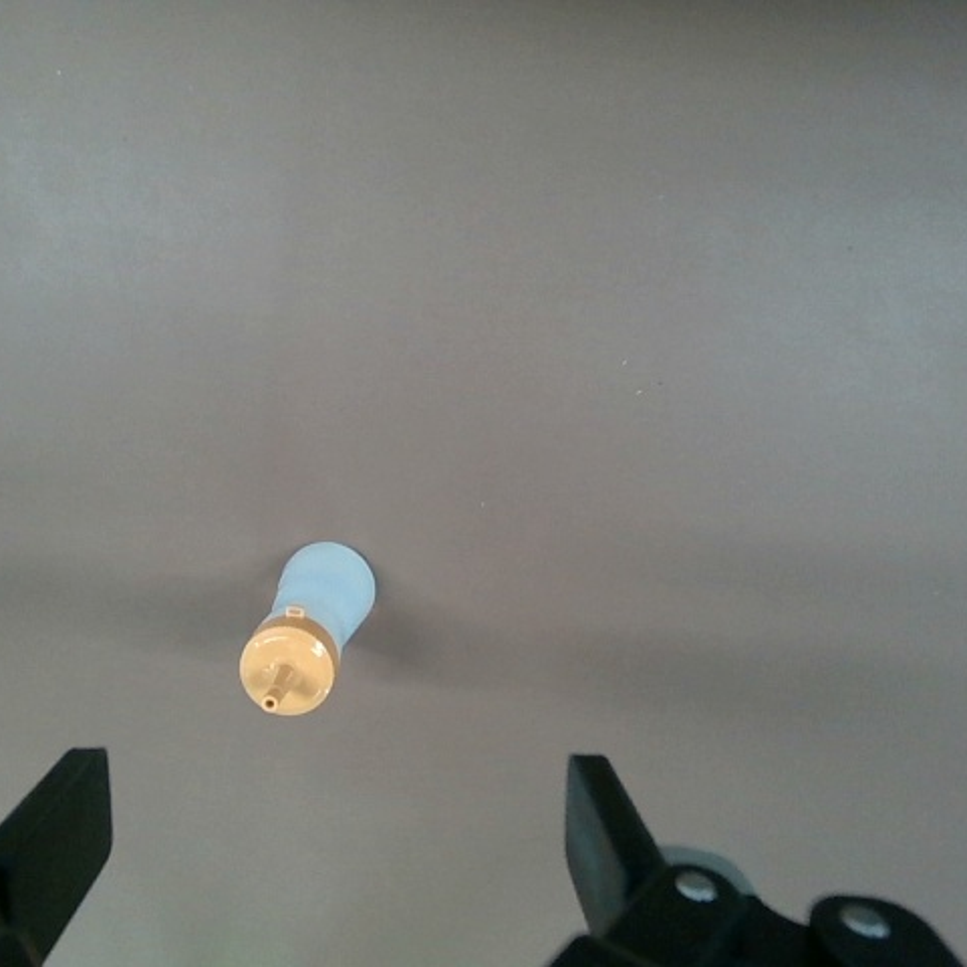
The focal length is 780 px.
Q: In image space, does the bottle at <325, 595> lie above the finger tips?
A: yes
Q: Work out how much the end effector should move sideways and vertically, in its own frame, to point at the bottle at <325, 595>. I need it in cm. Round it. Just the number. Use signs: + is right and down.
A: (-3, 5)
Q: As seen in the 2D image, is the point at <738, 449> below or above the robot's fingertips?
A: above
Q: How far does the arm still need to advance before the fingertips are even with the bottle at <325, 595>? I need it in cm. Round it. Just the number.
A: 32
